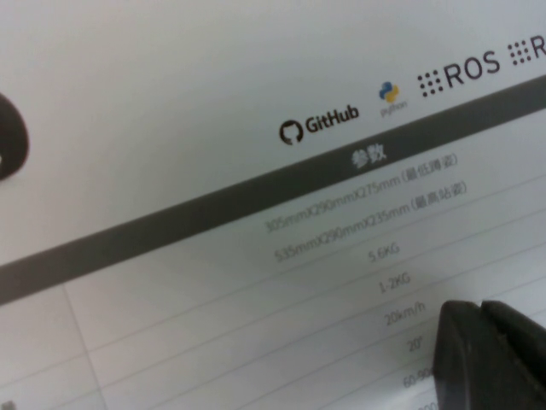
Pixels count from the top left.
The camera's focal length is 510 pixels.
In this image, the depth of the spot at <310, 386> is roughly 113 mm.
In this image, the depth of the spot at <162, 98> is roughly 109 mm.
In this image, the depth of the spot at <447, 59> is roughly 122 mm.
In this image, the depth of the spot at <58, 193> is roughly 105 mm.
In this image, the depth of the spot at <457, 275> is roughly 121 mm.
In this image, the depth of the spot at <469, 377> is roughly 83 mm.
